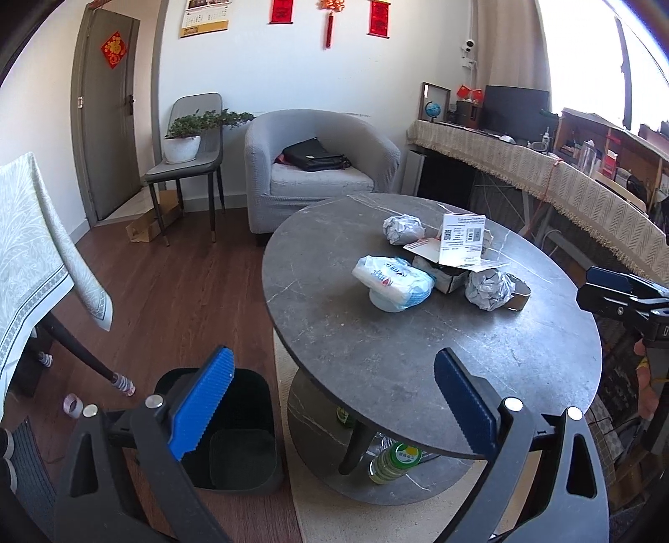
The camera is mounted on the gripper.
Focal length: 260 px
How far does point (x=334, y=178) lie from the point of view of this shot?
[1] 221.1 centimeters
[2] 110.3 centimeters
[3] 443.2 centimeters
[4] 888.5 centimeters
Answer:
2
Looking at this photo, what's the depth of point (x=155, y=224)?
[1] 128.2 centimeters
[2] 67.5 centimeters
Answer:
1
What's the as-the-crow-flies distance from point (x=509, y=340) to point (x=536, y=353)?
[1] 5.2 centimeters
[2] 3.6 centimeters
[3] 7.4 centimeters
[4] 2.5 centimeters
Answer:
2
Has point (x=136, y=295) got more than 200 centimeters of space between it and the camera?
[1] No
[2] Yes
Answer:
1
